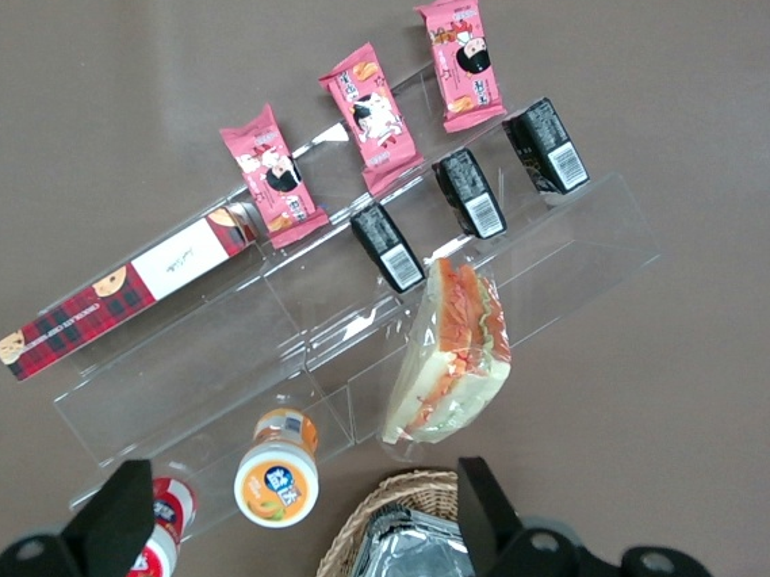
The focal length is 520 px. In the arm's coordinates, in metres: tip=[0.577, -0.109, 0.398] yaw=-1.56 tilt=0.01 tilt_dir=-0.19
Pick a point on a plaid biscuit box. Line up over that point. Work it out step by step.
Plaid biscuit box: pixel (122, 297)
Where the gripper would land: (335, 288)
Offset right in the image ≈ -0.179 m
Offset up in the image ≈ 0.011 m
Image right, in the arm's axes = (cos(yaw), sin(yaw)) = (cos(-1.56), sin(-1.56)) = (0.011, -1.000)
Image up, in the arm's axes = (-sin(yaw), cos(yaw)) = (1.000, 0.011)
Move = offset right * image right + offset up * image up = -0.179 * (0.011, -1.000) + 0.011 * (1.000, 0.011) = (0.009, 0.179) m
New position = tip + move = (0.577, -0.109) + (0.009, 0.179) = (0.586, 0.070) m
Distance to move = sqrt(0.009^2 + 0.179^2) = 0.179 m
Lined up to begin with (within 0.02 m)? 0.179 >= 0.02, so no
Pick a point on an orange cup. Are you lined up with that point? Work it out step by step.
Orange cup: pixel (278, 472)
Where the gripper would land: (335, 288)
Offset right in the image ≈ -0.036 m
Offset up in the image ≈ -0.091 m
Image right, in the arm's axes = (cos(yaw), sin(yaw)) = (cos(-1.56), sin(-1.56)) = (0.011, -1.000)
Image up, in the arm's axes = (-sin(yaw), cos(yaw)) = (1.000, 0.011)
Move = offset right * image right + offset up * image up = -0.036 * (0.011, -1.000) + (-0.091) * (1.000, 0.011) = (-0.091, 0.035) m
New position = tip + move = (0.577, -0.109) + (-0.091, 0.035) = (0.486, -0.074) m
Distance to move = sqrt((-0.091)^2 + 0.035^2) = 0.097 m
Lined up (within 0.02 m)? 0.097 >= 0.02, so no
